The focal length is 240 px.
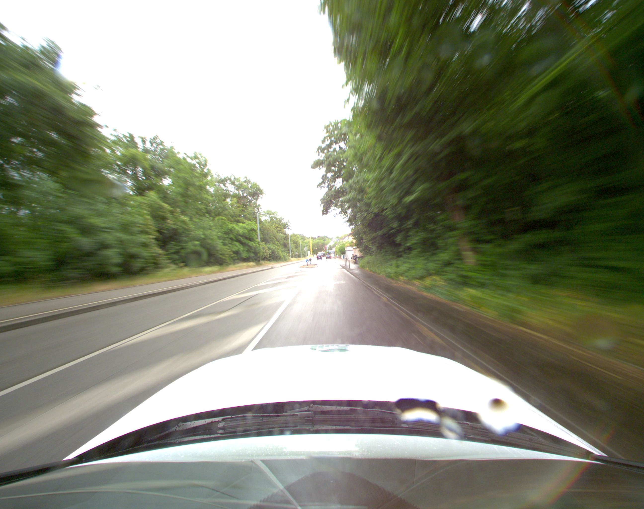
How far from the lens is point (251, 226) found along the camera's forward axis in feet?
115

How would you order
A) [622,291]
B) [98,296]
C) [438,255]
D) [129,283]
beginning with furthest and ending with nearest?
1. [129,283]
2. [98,296]
3. [438,255]
4. [622,291]

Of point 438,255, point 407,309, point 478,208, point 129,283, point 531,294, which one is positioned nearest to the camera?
point 531,294

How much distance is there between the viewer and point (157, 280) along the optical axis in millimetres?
14597

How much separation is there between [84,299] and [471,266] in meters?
12.8

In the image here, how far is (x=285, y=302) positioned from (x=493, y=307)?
5558 mm

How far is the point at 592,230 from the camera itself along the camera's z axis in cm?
373

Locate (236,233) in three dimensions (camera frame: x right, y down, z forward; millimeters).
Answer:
(-12693, -2729, 33920)

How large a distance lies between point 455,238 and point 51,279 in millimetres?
15348

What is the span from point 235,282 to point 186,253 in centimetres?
810

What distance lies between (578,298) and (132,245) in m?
18.5

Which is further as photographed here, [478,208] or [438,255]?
[438,255]

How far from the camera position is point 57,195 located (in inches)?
400

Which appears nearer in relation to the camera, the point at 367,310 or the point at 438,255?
the point at 367,310

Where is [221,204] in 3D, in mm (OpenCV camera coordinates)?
(-15105, -6862, 34691)

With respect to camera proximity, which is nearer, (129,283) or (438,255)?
(438,255)

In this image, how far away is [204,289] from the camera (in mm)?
11687

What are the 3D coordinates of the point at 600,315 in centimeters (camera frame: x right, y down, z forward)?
(385, 87, 338)

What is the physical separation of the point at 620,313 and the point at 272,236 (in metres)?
67.1

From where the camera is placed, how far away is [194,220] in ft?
76.7

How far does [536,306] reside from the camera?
4.41 metres

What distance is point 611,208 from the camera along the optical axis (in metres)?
3.46

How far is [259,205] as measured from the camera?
53.2 metres
